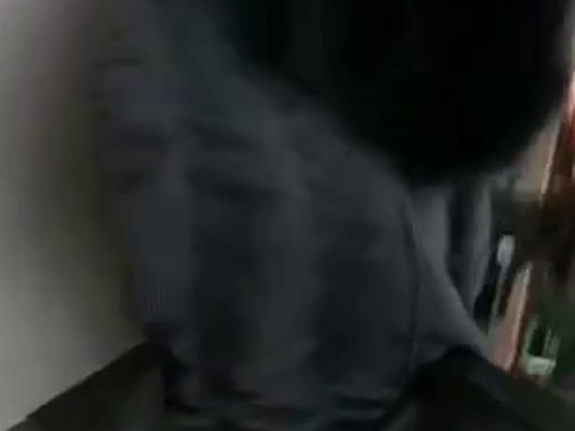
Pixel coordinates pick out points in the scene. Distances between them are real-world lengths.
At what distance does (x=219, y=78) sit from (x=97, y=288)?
0.058 meters

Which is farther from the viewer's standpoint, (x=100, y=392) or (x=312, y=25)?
(x=312, y=25)

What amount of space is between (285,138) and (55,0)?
0.051m

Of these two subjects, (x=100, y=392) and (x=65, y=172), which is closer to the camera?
(x=100, y=392)

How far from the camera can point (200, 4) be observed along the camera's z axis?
0.377 feet

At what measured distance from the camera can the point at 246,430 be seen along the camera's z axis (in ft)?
0.339

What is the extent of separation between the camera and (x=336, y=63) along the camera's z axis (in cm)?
12.2

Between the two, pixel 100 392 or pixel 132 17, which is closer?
pixel 100 392

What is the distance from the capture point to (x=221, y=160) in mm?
108

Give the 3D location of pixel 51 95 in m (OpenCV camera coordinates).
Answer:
(-0.046, -0.024, 0.118)

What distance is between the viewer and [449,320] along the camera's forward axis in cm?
10.5

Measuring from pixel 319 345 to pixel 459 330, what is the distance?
24 millimetres

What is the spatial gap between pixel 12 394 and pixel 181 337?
0.126 ft

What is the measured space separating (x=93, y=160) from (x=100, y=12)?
31mm

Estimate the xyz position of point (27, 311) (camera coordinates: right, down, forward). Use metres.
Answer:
(-0.051, 0.019, 0.115)

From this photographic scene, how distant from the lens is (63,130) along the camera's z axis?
122mm

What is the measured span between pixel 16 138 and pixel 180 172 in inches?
1.25

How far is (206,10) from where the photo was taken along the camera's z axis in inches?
4.54

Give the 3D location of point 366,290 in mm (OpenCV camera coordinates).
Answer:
(14, 13, 108)

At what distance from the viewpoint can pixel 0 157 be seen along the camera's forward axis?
0.355 feet

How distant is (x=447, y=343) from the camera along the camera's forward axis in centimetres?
10.4
